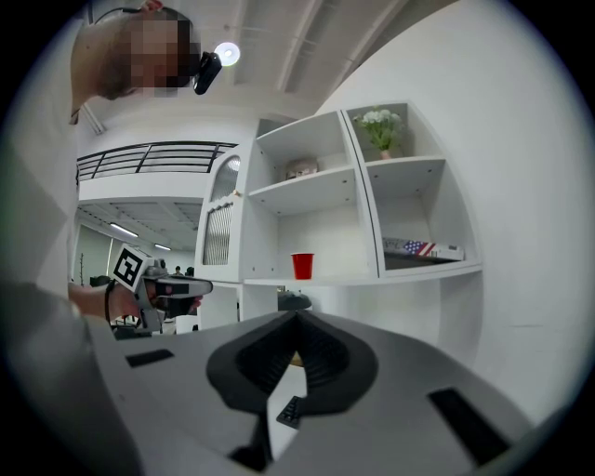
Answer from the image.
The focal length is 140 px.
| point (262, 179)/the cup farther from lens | point (262, 179) |
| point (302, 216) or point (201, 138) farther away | point (201, 138) |
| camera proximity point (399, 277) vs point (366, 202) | point (399, 277) |
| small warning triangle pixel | not in this picture |
